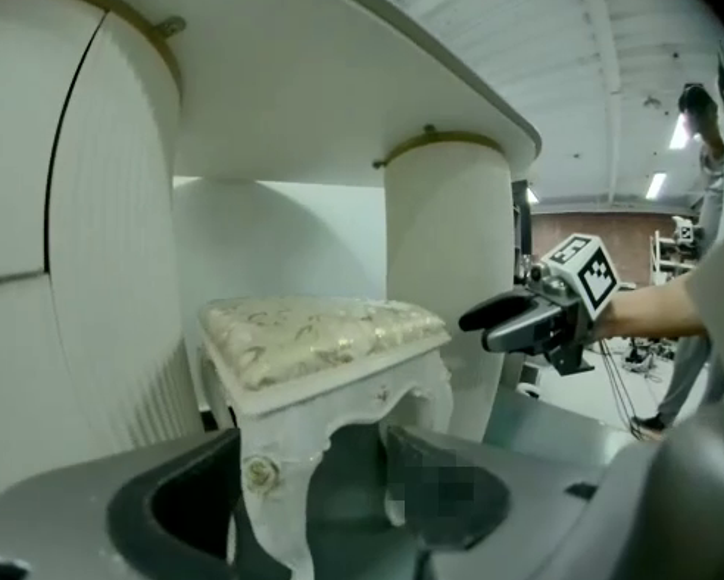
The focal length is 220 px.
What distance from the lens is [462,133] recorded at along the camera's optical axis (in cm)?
35.9

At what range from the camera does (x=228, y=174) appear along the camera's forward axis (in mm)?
469

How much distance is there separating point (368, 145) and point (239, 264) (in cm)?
42.1

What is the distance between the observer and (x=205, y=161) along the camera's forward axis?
0.380 metres

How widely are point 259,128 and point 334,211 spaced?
39.7 cm

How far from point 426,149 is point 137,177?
0.431 metres

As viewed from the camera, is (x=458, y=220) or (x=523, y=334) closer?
(x=523, y=334)

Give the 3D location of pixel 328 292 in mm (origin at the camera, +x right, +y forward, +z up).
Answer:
(-106, 711, -6)

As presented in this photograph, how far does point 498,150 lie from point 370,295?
1.883 feet

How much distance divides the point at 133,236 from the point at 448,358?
48.9cm

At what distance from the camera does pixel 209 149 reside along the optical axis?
0.343 m

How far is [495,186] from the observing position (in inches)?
14.68

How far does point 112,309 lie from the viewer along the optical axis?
0.321ft

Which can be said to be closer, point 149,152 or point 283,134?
point 149,152

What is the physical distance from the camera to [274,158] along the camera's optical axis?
1.430 feet

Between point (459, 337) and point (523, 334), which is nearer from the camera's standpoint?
point (523, 334)

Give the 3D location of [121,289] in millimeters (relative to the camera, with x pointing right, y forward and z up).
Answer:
(-179, 109, 7)

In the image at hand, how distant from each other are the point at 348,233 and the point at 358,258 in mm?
92

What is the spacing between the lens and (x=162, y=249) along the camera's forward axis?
176 mm

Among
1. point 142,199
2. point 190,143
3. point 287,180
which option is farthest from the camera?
point 287,180

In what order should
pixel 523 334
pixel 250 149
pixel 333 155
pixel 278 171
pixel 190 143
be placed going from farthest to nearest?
pixel 278 171 → pixel 333 155 → pixel 250 149 → pixel 190 143 → pixel 523 334

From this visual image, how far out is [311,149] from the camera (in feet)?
1.382

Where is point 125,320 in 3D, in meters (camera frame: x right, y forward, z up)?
(-0.180, 0.112, -0.017)
